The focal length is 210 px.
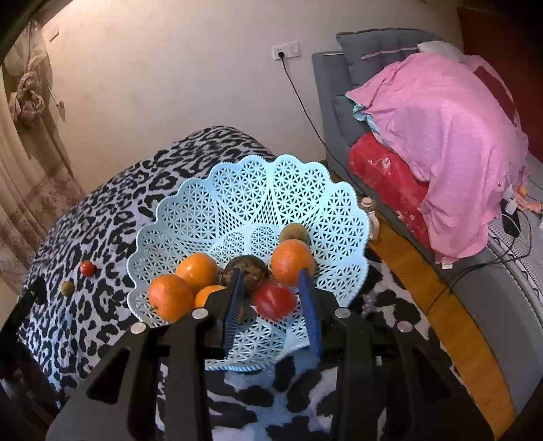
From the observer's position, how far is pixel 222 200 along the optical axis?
0.806ft

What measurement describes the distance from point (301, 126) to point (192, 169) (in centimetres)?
110.3

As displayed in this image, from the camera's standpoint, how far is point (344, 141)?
117.3cm

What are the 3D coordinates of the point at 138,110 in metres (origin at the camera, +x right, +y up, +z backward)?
(-0.731, 0.630, -0.877)

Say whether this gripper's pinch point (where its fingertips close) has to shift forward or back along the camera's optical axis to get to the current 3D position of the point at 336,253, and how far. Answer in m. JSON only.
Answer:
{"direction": "forward", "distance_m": 0.036}

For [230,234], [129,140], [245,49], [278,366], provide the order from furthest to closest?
[129,140], [245,49], [230,234], [278,366]

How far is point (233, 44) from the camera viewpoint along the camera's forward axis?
2.722 feet

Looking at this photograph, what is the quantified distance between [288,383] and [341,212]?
0.480 ft

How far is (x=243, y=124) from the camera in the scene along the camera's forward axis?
114.7 centimetres

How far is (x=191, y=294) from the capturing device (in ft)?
0.478

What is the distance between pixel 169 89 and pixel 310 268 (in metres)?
1.197

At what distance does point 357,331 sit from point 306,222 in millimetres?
152

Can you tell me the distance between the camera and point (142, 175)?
42.7cm

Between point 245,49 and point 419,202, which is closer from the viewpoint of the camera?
point 419,202

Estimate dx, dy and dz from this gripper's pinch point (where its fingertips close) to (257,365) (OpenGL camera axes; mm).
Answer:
(-7, -38, 39)

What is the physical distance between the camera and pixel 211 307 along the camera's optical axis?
83 millimetres

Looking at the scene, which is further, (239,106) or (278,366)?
(239,106)

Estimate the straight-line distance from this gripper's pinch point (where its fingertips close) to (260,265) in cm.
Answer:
4.4

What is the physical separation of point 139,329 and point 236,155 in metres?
0.343

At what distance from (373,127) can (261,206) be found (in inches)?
39.48

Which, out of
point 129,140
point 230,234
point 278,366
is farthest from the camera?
point 129,140

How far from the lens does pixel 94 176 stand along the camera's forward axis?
3.192 ft

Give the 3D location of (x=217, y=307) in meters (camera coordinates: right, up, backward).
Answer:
(-0.022, -0.037, -0.083)

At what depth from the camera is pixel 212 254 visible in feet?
0.725

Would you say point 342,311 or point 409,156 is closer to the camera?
point 342,311

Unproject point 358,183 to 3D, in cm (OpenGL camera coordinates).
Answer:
(54.7, 23.9, -118.1)

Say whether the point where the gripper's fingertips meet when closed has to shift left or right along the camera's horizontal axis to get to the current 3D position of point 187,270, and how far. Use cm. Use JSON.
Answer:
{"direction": "left", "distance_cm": 7.2}
